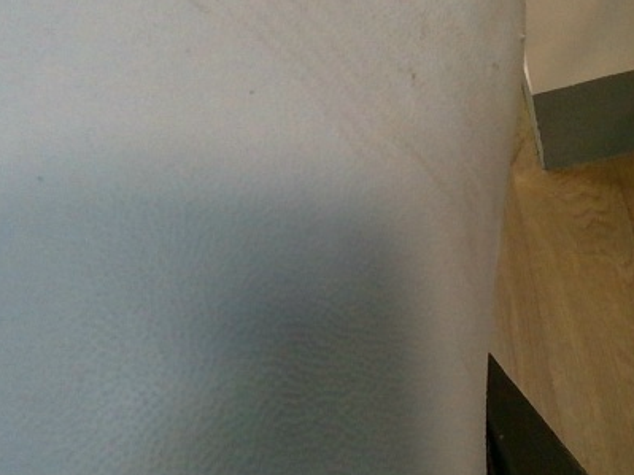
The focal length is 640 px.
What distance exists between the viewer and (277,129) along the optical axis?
0.064m

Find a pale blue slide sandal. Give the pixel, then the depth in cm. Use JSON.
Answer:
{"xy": [188, 231], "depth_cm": 6.3}

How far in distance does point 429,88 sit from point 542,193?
66.5cm

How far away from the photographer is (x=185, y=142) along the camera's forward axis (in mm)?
64

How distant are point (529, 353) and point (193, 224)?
22.71 inches

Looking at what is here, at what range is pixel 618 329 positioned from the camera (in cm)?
56.5

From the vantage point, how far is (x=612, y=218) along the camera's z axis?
2.076 ft

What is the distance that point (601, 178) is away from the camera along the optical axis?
0.666 m

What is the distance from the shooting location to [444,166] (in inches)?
2.70

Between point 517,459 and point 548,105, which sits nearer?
point 517,459

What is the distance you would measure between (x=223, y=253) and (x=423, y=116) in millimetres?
25

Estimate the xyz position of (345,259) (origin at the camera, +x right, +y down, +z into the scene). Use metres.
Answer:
(0.003, 0.002, 0.065)

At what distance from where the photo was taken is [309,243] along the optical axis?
6.4cm

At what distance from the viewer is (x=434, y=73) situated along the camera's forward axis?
0.068 m

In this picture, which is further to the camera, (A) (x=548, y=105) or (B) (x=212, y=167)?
(A) (x=548, y=105)

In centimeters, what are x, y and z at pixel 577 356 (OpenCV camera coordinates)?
(24.0, 11.0, 56.6)

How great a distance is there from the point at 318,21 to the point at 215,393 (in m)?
0.039
